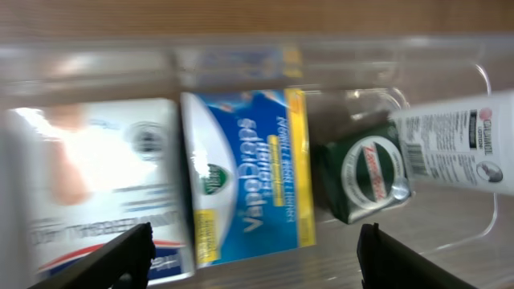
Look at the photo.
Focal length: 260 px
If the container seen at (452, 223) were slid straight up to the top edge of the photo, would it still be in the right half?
Yes
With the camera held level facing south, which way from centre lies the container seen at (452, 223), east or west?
West
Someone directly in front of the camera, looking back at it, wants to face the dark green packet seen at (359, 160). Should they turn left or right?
Left
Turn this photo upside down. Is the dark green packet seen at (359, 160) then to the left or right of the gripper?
Left
